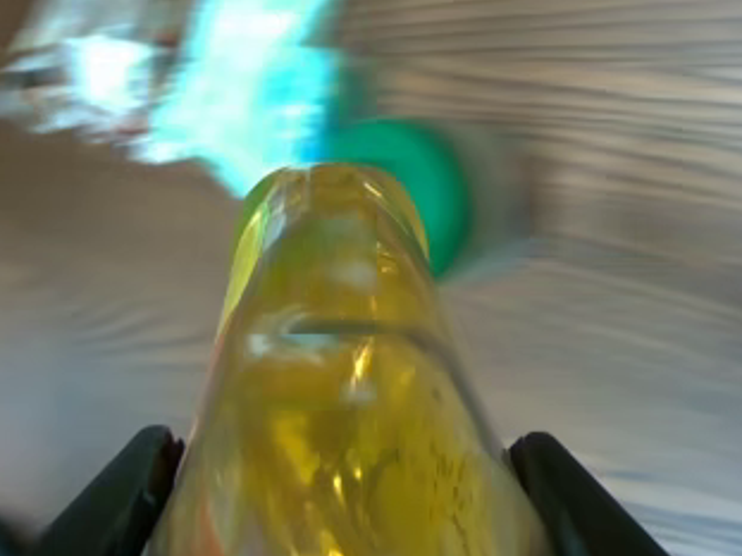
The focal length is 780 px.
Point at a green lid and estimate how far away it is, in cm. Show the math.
Location: (402, 146)
Endpoints: (363, 122), (468, 236)
Span in pixels = sqrt((468 - 363)**2 + (236 - 122)**2) = 155 px
Physical span ~ 5.7 cm
Depth = focal length * physical span / span in pixels = 780 * 5.7 / 155 = 28.7 cm
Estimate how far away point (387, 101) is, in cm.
38.0
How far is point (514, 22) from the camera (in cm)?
34.1
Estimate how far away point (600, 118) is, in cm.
32.0
